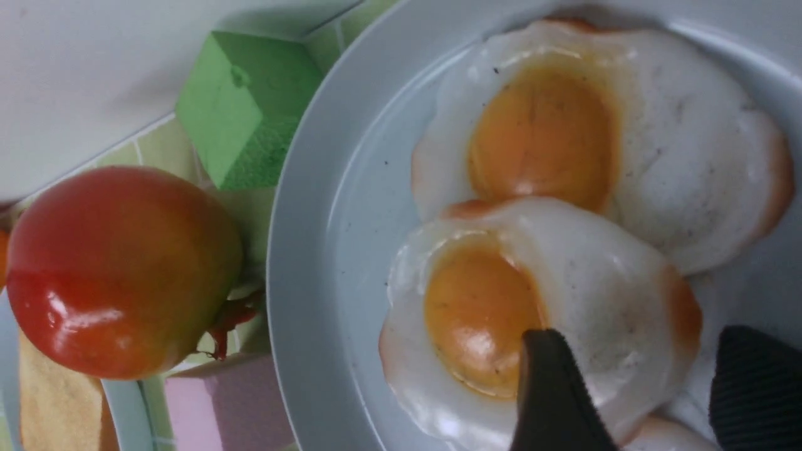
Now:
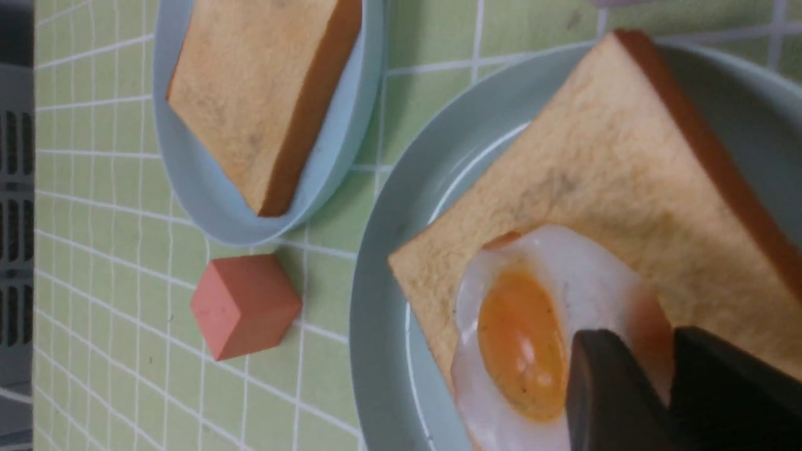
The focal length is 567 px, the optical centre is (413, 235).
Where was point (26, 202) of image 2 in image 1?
out of view
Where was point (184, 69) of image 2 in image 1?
[28, 418]
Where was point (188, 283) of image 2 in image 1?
out of view
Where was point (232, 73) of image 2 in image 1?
[58, 432]
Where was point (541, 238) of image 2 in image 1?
moved
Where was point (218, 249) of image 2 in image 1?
out of view
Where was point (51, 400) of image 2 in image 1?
out of view
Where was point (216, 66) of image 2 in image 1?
[46, 423]
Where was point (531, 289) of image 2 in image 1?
moved
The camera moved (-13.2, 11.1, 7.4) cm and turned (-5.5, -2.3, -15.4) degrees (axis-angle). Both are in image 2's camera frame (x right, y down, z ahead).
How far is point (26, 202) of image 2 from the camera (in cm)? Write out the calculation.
Match in image 1: out of view, so can't triangulate
Depth by eye: about 74.4 cm
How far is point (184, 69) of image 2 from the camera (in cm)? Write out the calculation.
Match in image 1: (28, 418)
Lens distortion: small
With the camera's turn undone = (28, 418) rotated by (5.5, 2.3, 15.4) degrees = (40, 256)
Parallax in y = 256 - 69 = 187 px
Pixels from centre = 256 - 235 = 21 px
Depth = (focal length * move down - pixels from centre * move ahead) / parallax = (567 * 11.1 - 21 * 7.4) / 187 = (6293.7 - 155.4) / 187 = 6138.3 / 187 = 32.8 cm
